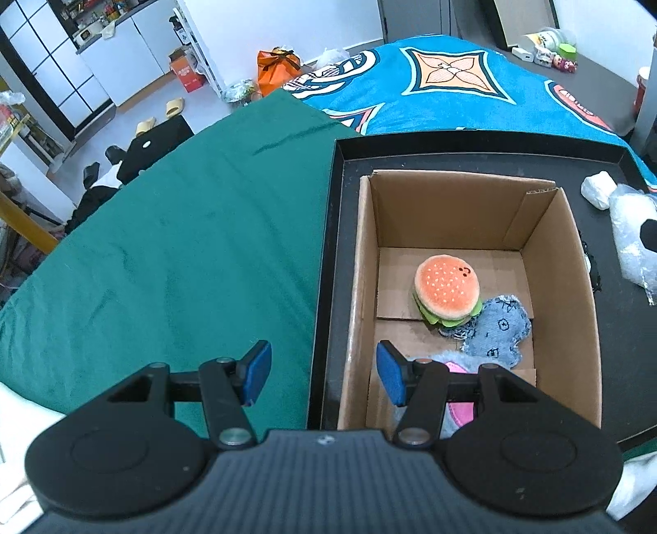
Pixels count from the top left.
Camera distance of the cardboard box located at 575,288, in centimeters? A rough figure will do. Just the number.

16

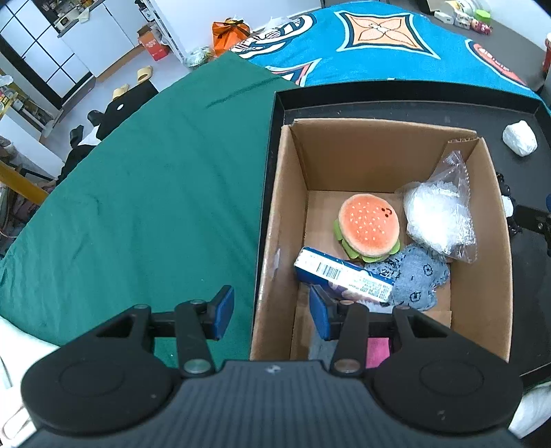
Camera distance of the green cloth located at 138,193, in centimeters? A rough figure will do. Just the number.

35

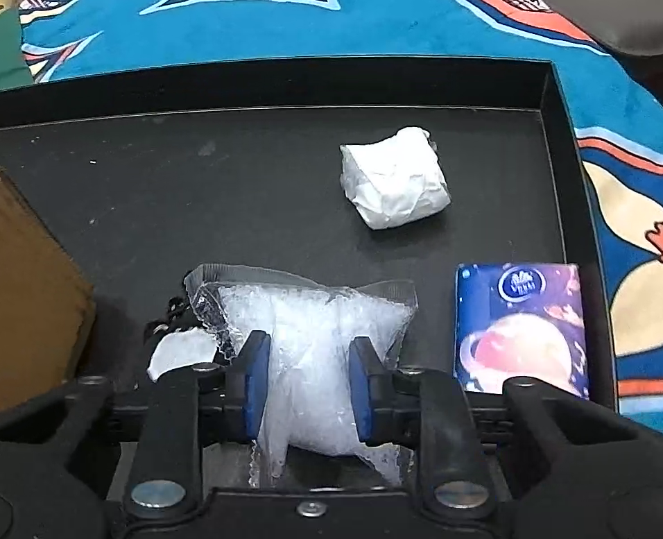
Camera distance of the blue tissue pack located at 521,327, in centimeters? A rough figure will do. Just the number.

19

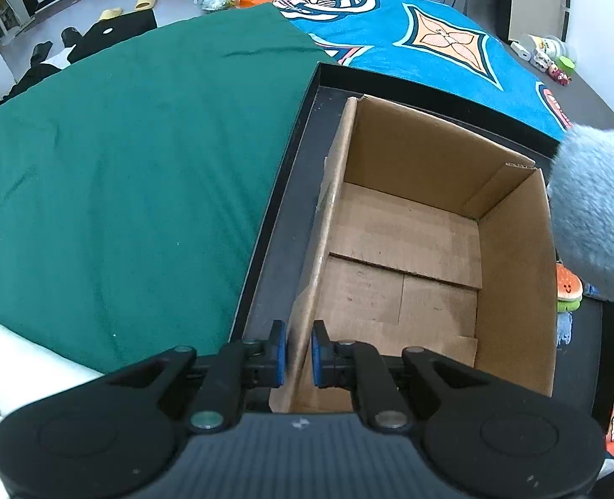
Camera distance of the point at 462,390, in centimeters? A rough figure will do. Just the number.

7

